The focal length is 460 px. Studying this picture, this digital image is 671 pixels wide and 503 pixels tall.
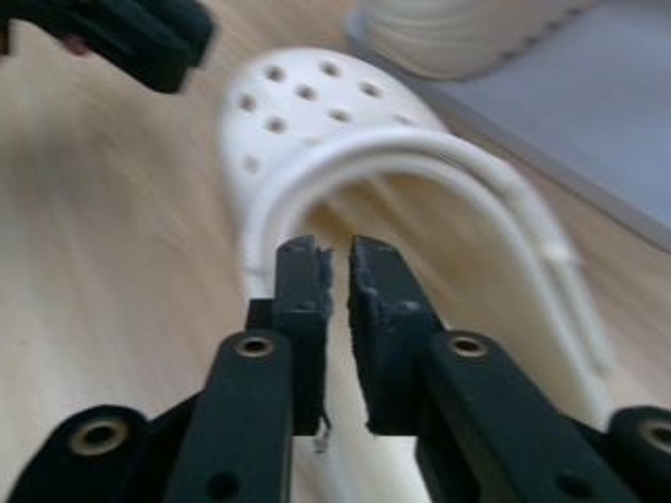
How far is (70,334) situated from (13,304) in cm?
4.7

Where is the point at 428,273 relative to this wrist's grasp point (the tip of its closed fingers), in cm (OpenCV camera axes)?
(3.5, 0.2, 6.1)

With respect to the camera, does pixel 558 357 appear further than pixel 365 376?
Yes

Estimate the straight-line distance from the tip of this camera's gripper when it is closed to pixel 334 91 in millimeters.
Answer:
105

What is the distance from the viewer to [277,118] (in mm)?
183

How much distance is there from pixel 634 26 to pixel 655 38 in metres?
0.014

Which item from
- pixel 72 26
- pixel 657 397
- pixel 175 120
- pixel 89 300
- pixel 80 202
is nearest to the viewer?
pixel 72 26

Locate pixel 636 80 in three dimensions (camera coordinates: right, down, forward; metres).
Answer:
(0.146, -0.083, 0.234)

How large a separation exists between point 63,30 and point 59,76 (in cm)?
22.6

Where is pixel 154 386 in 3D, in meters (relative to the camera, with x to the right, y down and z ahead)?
(-0.084, 0.062, 0.203)

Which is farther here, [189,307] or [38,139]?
[38,139]

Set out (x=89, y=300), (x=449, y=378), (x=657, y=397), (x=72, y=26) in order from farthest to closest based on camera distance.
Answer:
(x=89, y=300), (x=657, y=397), (x=72, y=26), (x=449, y=378)

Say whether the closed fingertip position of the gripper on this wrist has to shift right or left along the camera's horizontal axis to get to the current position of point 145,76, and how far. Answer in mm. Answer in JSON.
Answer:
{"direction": "left", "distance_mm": 72}

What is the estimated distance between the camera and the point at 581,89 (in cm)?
23.7

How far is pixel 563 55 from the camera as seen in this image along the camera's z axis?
25.1 cm

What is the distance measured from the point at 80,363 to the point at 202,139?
0.146 metres

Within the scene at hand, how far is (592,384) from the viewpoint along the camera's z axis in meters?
0.175

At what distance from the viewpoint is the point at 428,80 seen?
25.4 cm

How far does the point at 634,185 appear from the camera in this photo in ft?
0.673

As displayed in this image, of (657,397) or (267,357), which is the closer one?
(267,357)

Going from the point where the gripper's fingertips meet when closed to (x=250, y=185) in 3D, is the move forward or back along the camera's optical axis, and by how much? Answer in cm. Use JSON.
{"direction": "forward", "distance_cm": 6.2}

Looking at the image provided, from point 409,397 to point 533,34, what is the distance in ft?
0.791

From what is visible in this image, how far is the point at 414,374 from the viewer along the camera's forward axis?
0.257 ft

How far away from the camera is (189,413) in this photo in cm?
6.3

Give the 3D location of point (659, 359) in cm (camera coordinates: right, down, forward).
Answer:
(12.0, 4.0, 18.0)

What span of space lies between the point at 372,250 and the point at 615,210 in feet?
0.516

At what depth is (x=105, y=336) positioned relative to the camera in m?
0.220
